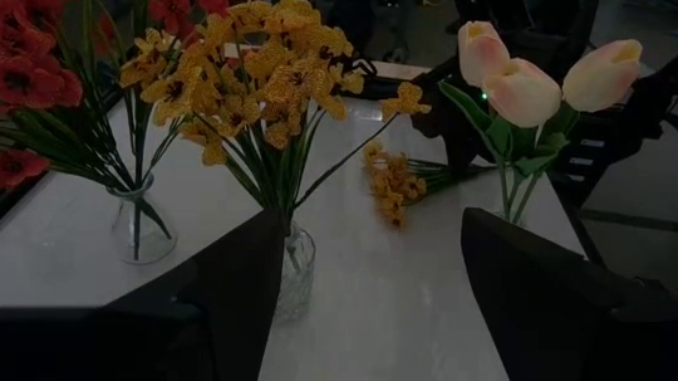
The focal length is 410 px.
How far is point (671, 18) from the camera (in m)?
4.044
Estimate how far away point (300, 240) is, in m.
0.357
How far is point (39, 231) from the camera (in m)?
0.465
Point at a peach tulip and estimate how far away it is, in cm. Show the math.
Pixel: (602, 77)
Endpoints: (586, 55), (624, 93)
Span in pixels = sqrt((624 - 586)^2 + (93 - 55)^2) = 54 px
Actual span: about 2.9 cm
Distance from the camera = focal length * actual span / span in pixels = 410 * 2.9 / 54 = 22.0 cm
